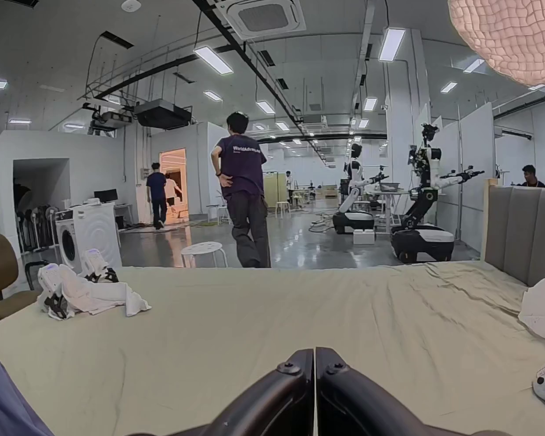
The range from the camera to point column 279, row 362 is 451 mm.
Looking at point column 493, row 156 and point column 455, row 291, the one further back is point column 493, row 156.
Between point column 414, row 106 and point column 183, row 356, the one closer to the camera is point column 183, row 356.
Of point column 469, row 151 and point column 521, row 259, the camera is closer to point column 521, row 259.
